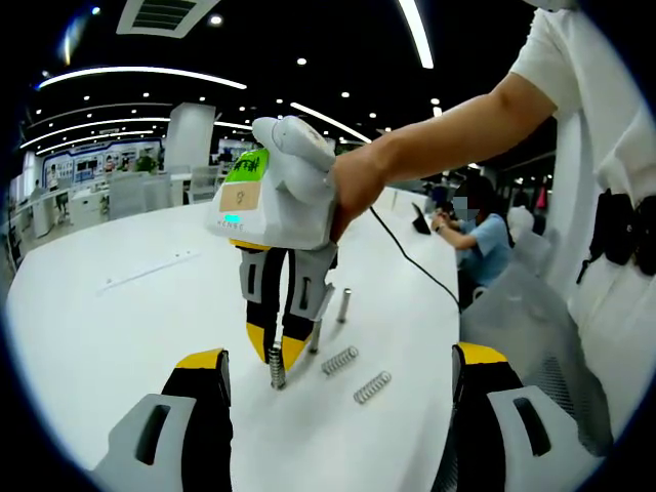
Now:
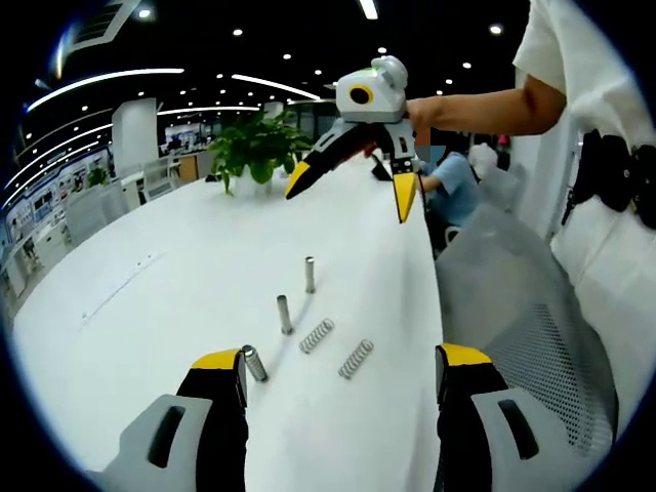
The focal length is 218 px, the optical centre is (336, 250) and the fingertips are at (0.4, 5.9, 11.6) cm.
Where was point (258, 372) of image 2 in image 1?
[278, 380]
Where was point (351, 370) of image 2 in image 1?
[366, 397]
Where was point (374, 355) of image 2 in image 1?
[390, 386]
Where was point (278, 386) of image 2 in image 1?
[294, 398]
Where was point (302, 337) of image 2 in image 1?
[326, 359]
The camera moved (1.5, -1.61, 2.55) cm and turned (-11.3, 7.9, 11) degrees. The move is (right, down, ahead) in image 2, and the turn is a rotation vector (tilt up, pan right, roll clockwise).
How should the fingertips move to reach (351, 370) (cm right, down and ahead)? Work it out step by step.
In image 1: (366, 397)
Lens distortion: too large to triangulate
Depth by eye ≈ 21.5 cm
Right of the camera ≈ 1.6 cm
Down from the camera ≈ 13.4 cm
From the fingertips = (right, down, depth) - fingertips = (1.6, 13.4, 21.5) - (0.4, 5.9, 11.6) = (1.2, 7.5, 9.9) cm
Between the fingers? no
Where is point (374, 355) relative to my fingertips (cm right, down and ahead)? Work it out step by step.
In image 1: (390, 386)
Lens distortion: too large to triangulate
Depth by eye ≈ 23.5 cm
Right of the camera ≈ 4.5 cm
Down from the camera ≈ 12.5 cm
From the fingertips = (right, down, depth) - fingertips = (4.5, 12.5, 23.5) - (0.4, 5.9, 11.6) = (4.1, 6.6, 11.9) cm
Between the fingers? no
